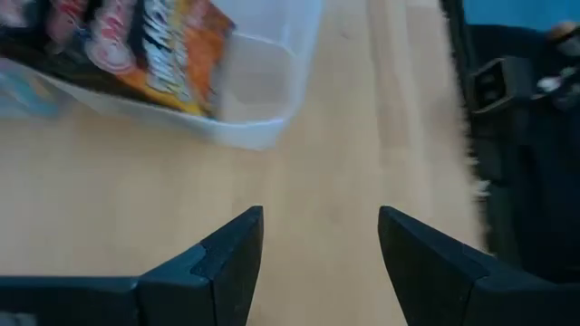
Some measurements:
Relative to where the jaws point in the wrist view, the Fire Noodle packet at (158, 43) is 6.6 centimetres up.
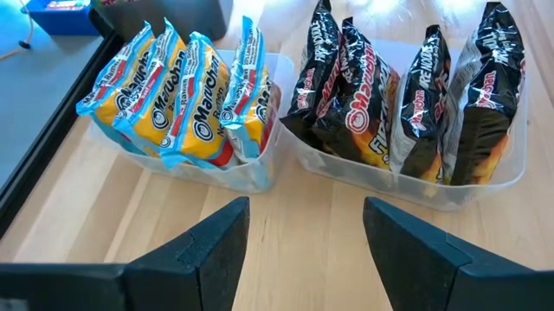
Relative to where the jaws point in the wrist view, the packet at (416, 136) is 0.3 centimetres up.
